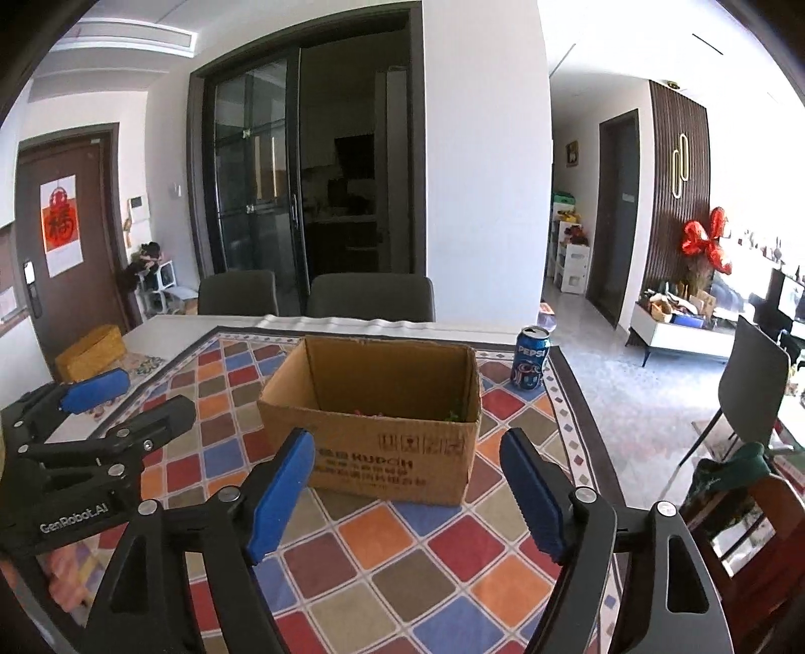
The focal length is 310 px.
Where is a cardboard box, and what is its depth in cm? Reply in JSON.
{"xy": [398, 451], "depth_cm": 29.5}
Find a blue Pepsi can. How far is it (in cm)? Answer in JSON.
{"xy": [532, 346], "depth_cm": 50.2}
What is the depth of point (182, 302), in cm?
170.8
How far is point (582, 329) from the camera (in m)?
2.46
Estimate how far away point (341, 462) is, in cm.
32.0
